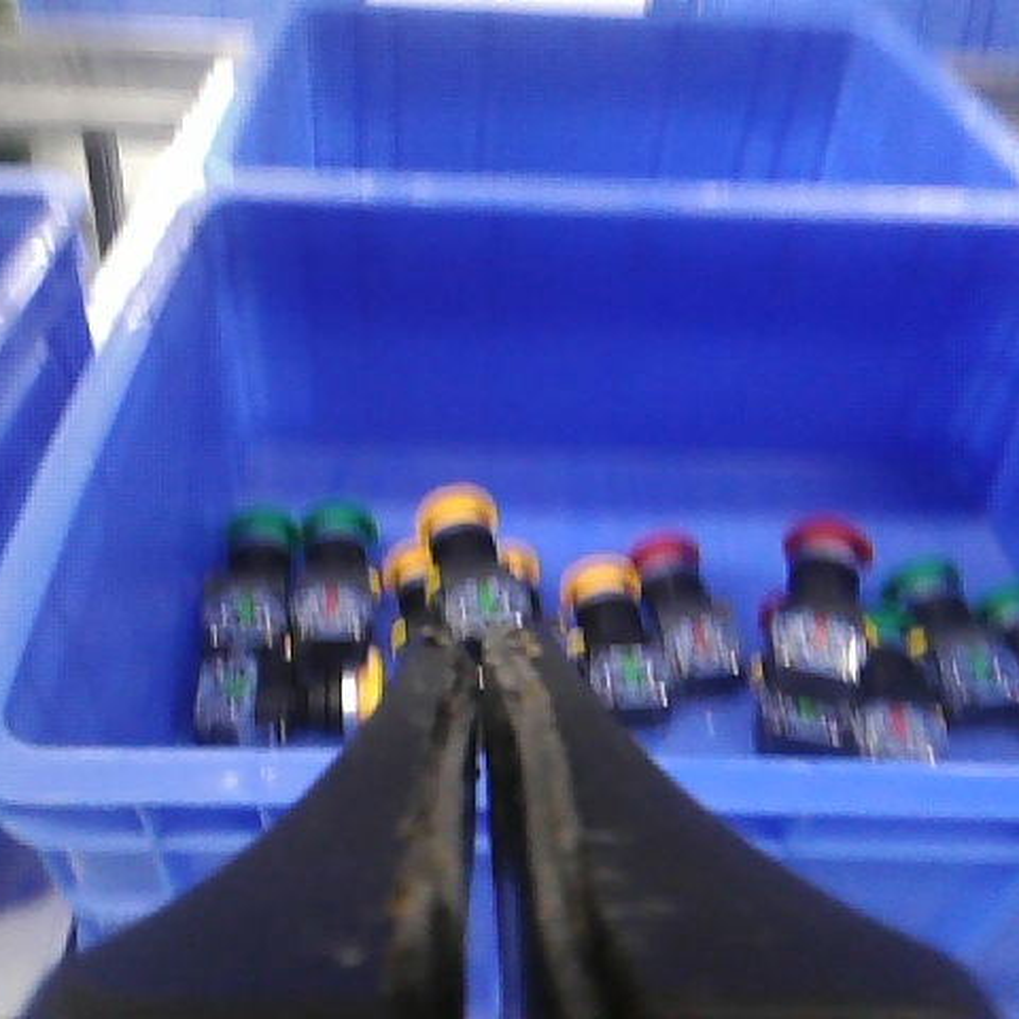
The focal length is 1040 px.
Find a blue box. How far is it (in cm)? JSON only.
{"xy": [795, 100], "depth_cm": 76.2}
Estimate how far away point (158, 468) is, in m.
0.400
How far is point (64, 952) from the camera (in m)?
0.359
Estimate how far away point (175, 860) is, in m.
0.273
